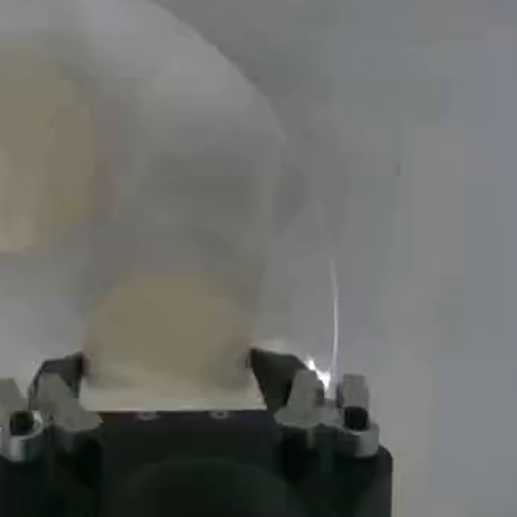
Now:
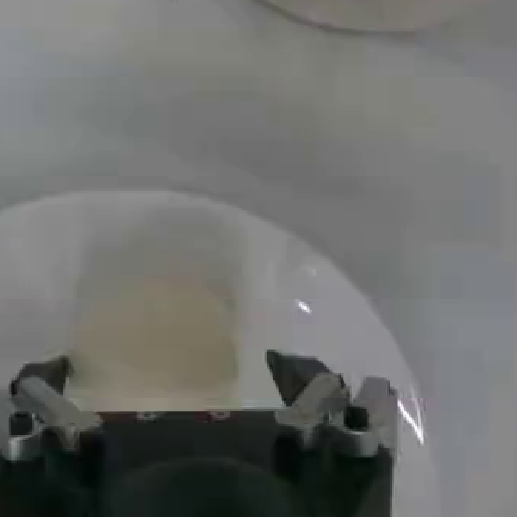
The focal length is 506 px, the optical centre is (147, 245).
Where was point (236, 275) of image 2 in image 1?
[91, 56]
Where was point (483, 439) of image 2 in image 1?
[405, 252]
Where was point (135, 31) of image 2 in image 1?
out of view
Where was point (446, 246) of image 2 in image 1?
[356, 37]
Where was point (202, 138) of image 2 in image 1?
out of view
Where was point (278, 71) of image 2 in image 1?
out of view
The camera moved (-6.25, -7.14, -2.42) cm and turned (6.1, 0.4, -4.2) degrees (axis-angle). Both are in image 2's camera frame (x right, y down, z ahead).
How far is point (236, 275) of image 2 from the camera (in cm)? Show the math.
Match in image 1: (91, 56)
Lens distortion: small
With the camera's turn undone = (91, 56) rotated by (-6.1, -0.4, 4.2) degrees = (101, 112)
Parallax in y = 112 − 275 = -163 px
Pixels from centre = 112 − 245 = -133 px
Depth = (focal length × move down − pixels from centre × move ahead) ÷ parallax = (506 × (-7.14) − (-133) × (-2.42)) ÷ (-163) = (-3612.84 − 321.86) ÷ (-163) = -3934.7 ÷ (-163) = 24.1 cm
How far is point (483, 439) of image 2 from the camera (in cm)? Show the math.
Match in image 1: (405, 252)
Lens distortion: too large to triangulate
Depth ≈ 29.4 cm
